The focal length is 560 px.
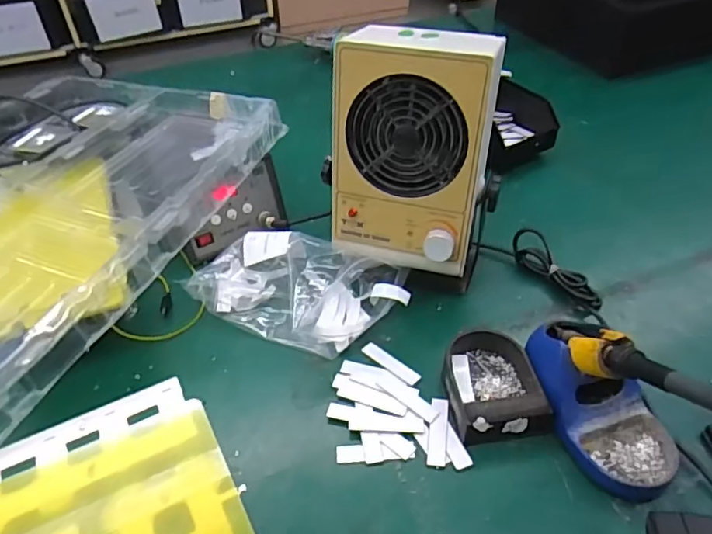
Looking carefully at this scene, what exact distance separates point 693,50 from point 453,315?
737 millimetres

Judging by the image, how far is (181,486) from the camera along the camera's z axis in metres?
0.302

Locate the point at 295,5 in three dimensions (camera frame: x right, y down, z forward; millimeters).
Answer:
(-288, -1241, 2648)

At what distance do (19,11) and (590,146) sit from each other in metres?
2.493

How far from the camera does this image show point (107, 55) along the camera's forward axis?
2.510 meters

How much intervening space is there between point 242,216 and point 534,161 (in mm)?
399

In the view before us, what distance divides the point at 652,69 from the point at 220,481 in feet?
3.185

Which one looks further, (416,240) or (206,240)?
(206,240)

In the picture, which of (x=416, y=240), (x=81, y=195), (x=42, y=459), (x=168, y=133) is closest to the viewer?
(x=42, y=459)

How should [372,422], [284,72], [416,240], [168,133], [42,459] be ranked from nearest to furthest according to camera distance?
1. [42,459]
2. [372,422]
3. [416,240]
4. [168,133]
5. [284,72]

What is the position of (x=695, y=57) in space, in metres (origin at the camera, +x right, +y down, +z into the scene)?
(0.588, -0.364, 0.967)

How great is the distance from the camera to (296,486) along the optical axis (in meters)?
0.438

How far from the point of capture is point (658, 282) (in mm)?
598

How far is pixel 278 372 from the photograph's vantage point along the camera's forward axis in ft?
1.744

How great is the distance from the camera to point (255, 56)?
1014mm

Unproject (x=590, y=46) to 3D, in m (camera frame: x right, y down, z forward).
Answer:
(0.405, -0.380, 0.962)

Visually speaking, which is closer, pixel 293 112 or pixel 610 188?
pixel 610 188

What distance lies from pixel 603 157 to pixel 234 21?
7.459 ft

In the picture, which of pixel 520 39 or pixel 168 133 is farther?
pixel 520 39

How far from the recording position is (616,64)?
92.9cm

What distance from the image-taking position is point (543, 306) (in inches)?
22.87

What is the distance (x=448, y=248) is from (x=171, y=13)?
7.898 feet

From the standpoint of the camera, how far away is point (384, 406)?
1.628 feet
